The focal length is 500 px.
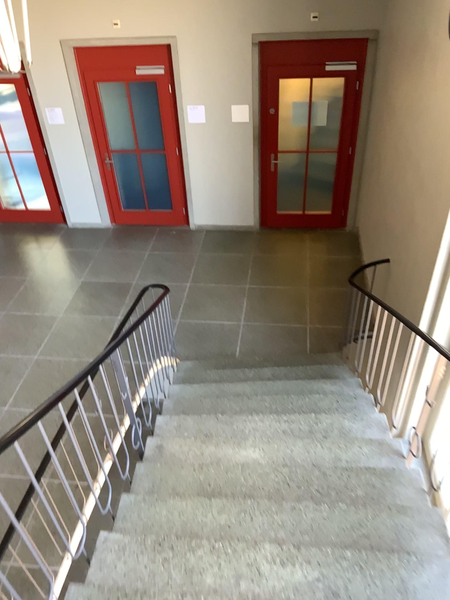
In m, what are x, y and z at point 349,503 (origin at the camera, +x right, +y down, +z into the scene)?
(0.65, 1.09, 2.60)

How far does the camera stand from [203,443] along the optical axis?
3.22 metres

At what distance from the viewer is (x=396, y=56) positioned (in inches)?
179

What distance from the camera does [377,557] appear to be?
2.15 meters

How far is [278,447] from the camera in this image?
10.3ft

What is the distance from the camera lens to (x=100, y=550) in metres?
2.19

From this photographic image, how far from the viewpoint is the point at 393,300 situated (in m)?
4.25

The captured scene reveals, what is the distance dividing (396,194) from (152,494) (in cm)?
312

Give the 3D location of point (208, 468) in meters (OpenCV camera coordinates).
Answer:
(-0.09, 1.03, 2.94)

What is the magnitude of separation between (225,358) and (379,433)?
5.97 feet

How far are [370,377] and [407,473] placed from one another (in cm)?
107

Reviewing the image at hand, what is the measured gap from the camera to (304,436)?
3.28m

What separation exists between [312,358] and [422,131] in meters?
2.27

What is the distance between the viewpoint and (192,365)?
472cm

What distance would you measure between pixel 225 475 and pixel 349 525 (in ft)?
2.46

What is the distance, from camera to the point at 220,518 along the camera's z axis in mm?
2473

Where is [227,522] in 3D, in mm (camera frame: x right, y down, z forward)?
(16, 1115, 2434)
